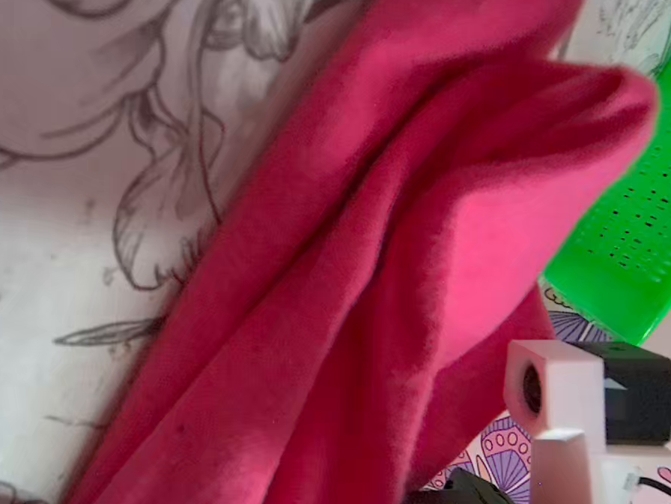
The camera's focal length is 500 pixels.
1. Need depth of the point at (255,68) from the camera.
Roughly 80 mm from the viewpoint.
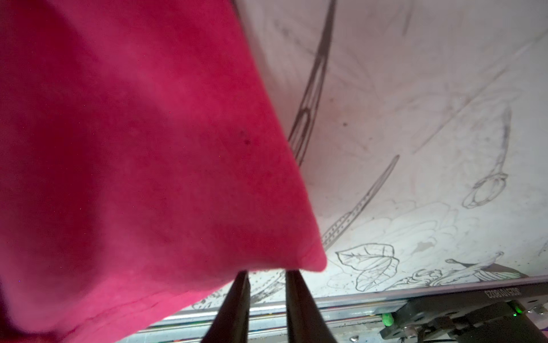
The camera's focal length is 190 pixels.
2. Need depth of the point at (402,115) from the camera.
Roughly 59 mm from the viewpoint.
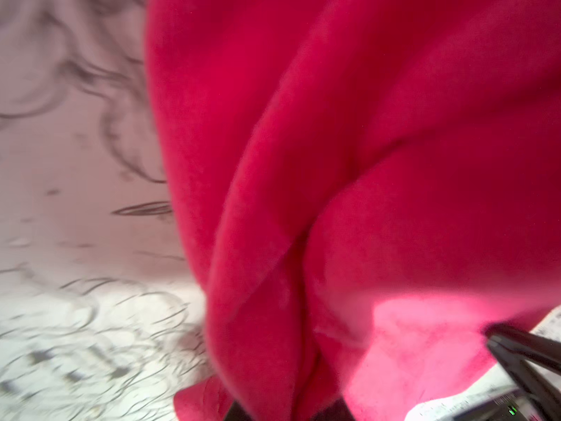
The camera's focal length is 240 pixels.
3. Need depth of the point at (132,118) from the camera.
Roughly 62 mm from the viewpoint.
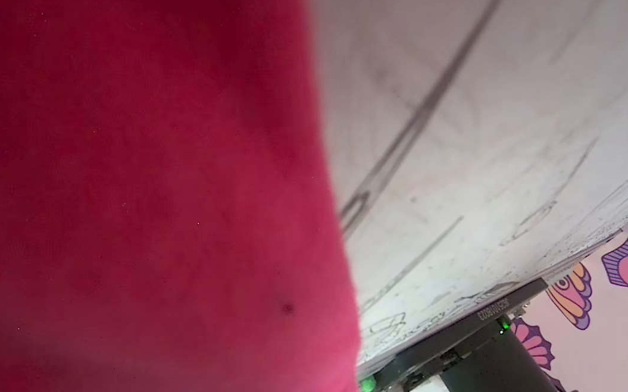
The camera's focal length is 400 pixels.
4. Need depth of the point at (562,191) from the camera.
Roughly 121 mm from the viewpoint.
